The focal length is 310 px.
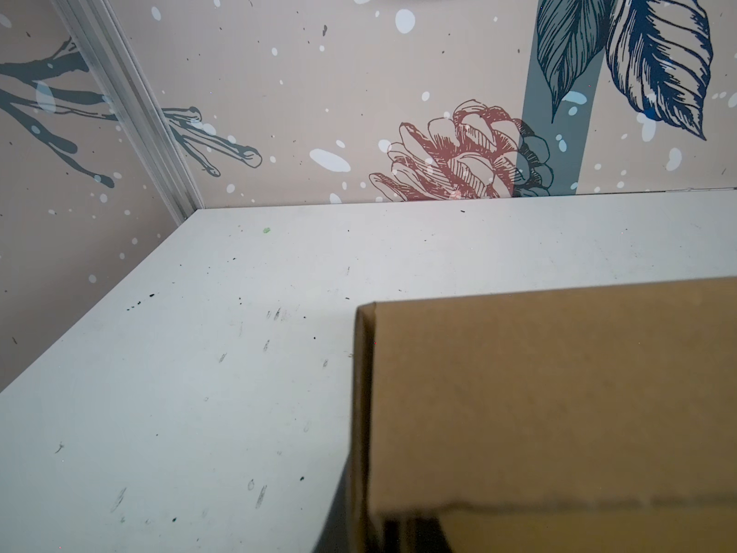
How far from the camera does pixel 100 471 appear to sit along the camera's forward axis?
23.2cm

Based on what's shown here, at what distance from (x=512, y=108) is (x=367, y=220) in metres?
0.239

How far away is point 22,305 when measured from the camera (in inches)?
14.36

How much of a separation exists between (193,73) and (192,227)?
0.205 metres

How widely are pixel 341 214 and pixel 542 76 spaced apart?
309 mm

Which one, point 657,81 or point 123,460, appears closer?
point 123,460

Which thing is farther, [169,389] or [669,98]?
[669,98]

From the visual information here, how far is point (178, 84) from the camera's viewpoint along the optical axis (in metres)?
0.457

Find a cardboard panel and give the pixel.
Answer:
[584, 392]

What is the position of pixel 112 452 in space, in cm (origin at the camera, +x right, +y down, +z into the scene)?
(-19.0, 12.2, 24.1)

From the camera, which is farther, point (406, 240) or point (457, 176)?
point (457, 176)

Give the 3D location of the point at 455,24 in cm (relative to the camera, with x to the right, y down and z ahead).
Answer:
(10.5, -28.4, 36.5)

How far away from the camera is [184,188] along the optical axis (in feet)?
1.780

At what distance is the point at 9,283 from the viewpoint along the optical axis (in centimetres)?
35.4

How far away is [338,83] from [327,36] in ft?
0.168

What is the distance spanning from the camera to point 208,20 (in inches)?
15.90

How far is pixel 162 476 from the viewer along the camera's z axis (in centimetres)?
22.4

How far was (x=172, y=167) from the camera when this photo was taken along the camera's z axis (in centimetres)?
52.5
